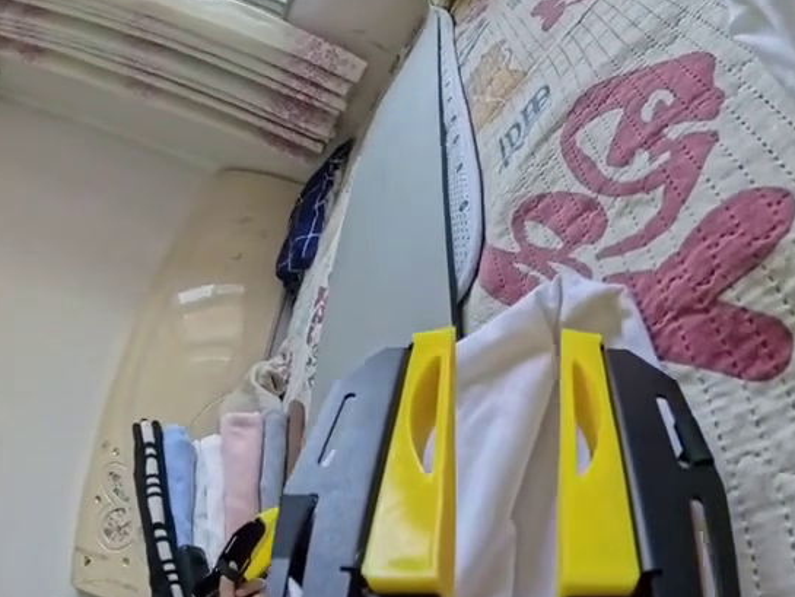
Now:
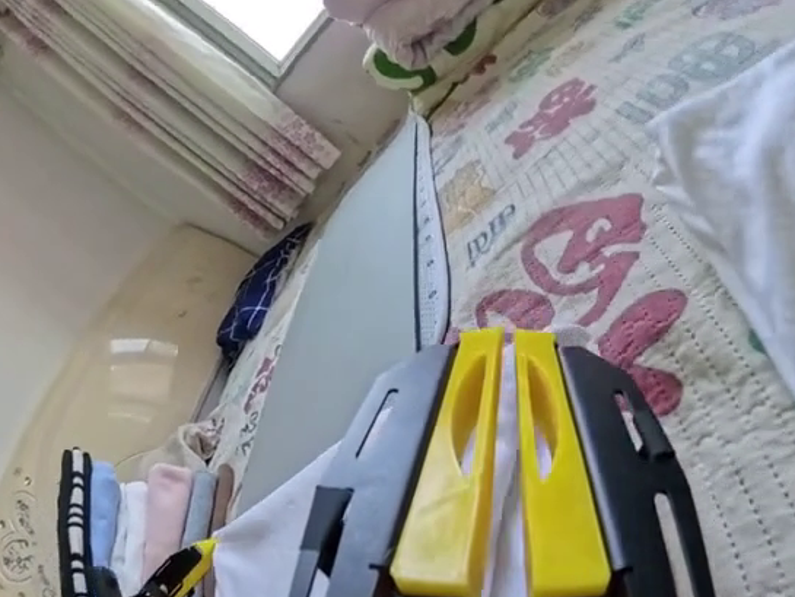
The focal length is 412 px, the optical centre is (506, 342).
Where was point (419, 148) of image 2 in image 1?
[442, 41]
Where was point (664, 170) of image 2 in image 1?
[746, 10]
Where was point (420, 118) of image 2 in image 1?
[442, 10]
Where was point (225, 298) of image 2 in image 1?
[278, 231]
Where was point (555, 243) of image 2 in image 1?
[601, 127]
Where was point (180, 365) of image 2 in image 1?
[248, 302]
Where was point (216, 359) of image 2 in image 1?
[279, 292]
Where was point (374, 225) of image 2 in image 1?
[404, 133]
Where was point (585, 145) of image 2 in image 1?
[627, 1]
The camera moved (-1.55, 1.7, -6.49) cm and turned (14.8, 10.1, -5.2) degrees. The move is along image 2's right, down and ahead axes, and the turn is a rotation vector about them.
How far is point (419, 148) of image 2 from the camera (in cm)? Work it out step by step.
Same point in image 1: (442, 41)
Lens distortion: too large to triangulate
Depth ≈ 87.6 cm
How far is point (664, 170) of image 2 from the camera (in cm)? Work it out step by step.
Same point in image 1: (746, 10)
Lens distortion: too large to triangulate
Depth ≈ 21.1 cm
